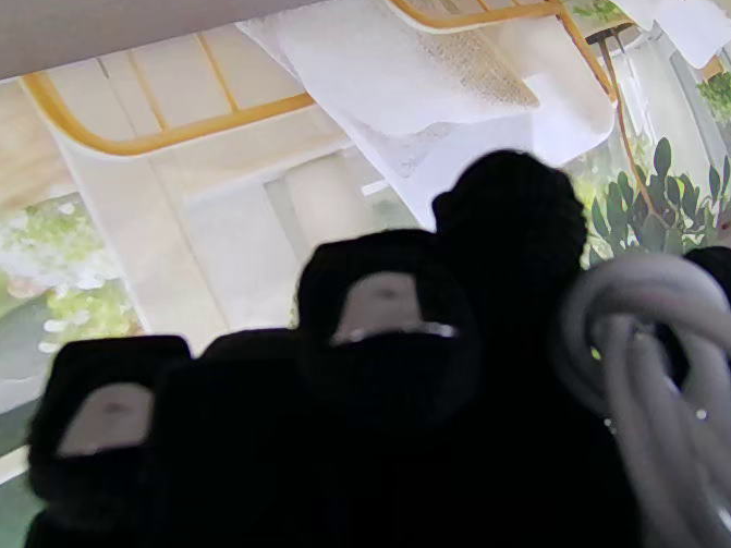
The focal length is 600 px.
I wonder if point (69, 214) is further away from the camera than point (399, 70). Answer: No
I wonder if point (610, 69) is further away from the camera than point (10, 391). Answer: Yes
Estimate the real-world distance between point (610, 69) and point (44, 236). Use meters. Tell me briefly. Answer: The segment joining point (610, 69) and point (44, 236) has a length of 0.547 meters.
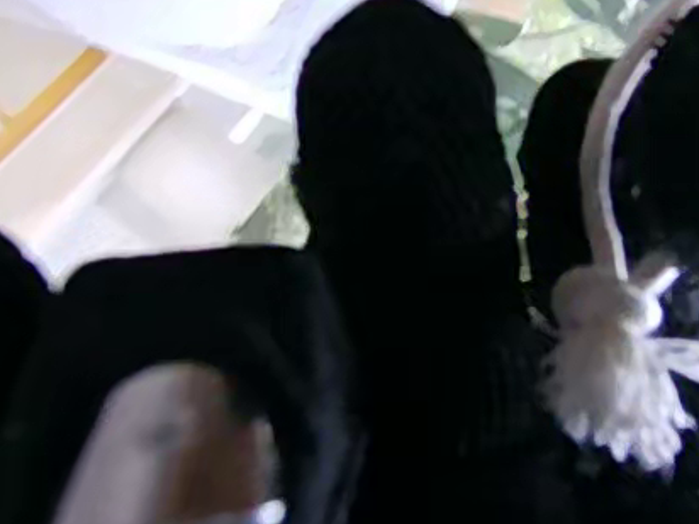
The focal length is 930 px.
I wonder if point (487, 41) is further away from the camera than point (190, 487). Answer: Yes
I wonder if point (452, 138) is further away from the camera than point (63, 14). Answer: No
Estimate the real-world distance between point (272, 7) and point (275, 273). Use meters. Tell me briefly. Answer: The segment joining point (272, 7) and point (275, 273) has a length of 0.460 meters.
